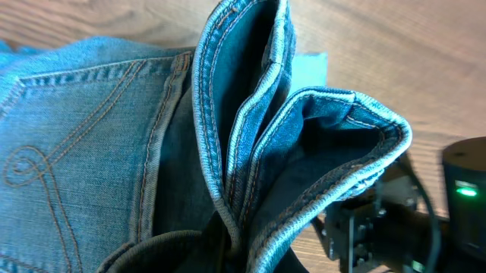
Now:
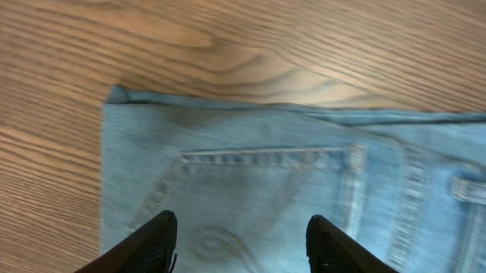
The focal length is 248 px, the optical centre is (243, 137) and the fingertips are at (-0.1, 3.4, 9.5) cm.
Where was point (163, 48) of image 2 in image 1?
[41, 0]
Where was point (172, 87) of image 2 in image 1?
[55, 36]
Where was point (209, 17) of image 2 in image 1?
out of view
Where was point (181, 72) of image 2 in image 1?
[61, 24]
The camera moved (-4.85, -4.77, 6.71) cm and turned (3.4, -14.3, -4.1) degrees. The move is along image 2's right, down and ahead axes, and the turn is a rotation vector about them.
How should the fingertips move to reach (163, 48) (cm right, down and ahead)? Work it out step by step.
In image 1: (41, 0)
Lens distortion: small, but the point shifts too little to triangulate reliably
Estimated depth ≈ 19.3 cm
Right of the camera = (x − centre x) × depth / focal length = (163 − 243) × 19.3 / 248 = -6.2 cm
Down from the camera = (y − centre y) × depth / focal length = (48 − 137) × 19.3 / 248 = -6.9 cm
From the fingertips = (right, down, depth) − fingertips = (-6.2, -6.9, 19.3) − (-0.1, 3.4, 9.5) = (-6.1, -10.3, 9.8) cm
Would closing now pinch that exact spot? no
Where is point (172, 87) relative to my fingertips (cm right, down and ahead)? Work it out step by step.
In image 1: (55, 36)
Lens distortion: small
With the camera's turn undone = (55, 36) rotated by (-3.4, 14.3, 4.1) degrees = (147, 56)
Shift in y = 56 − 87 = -31 px
Pixels from centre = 56 − 137 = -81 px
Depth = (focal length × move down − pixels from centre × move ahead) / shift = (248 × (-4.77) − (-81) × 6.71) / (-31) = (-1182.96 − (-543.51)) / (-31) = -639.45 / (-31) = 20.6 cm
Right of the camera = (x − centre x) × depth / focal length = (172 − 243) × 20.6 / 248 = -5.9 cm
Down from the camera = (y − centre y) × depth / focal length = (87 − 137) × 20.6 / 248 = -4.2 cm
From the fingertips = (right, down, depth) − fingertips = (-5.9, -4.2, 20.6) − (-0.1, 3.4, 9.5) = (-5.8, -7.6, 11.1) cm
Would closing now pinch that exact spot? no
